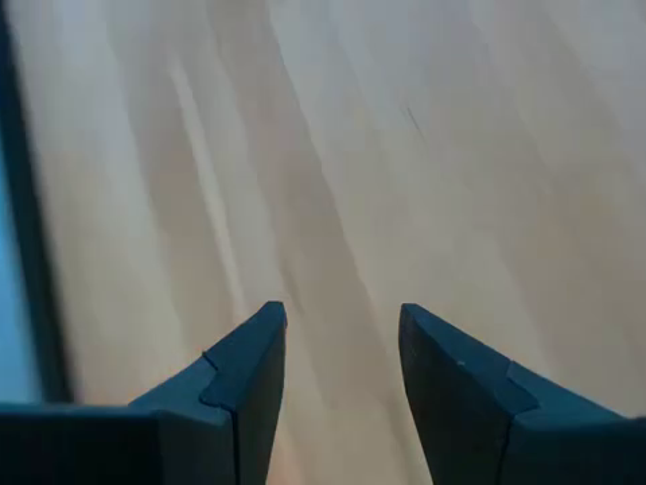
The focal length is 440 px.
Find the depth of the point at column 346, row 257. Tell me briefly. -> It's roughly 29.6cm from the lens.
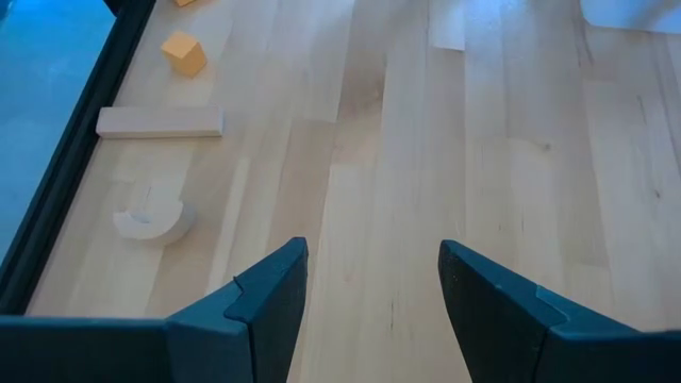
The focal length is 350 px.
Find the depth of the point at column 104, row 273. Tell me briefly. -> It's roughly 30.7cm from the lens.
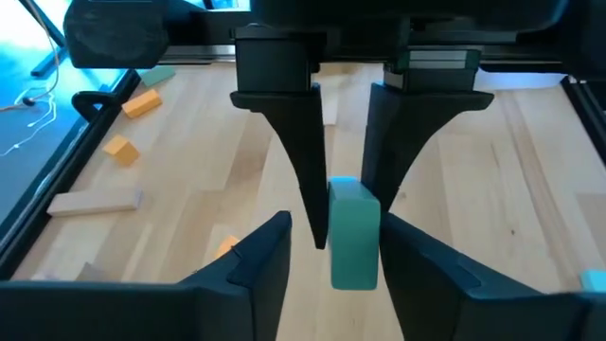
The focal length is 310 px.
Find the depth of the point at column 243, row 61. Tell me briefly. -> It's roughly 11.2cm from the lens.
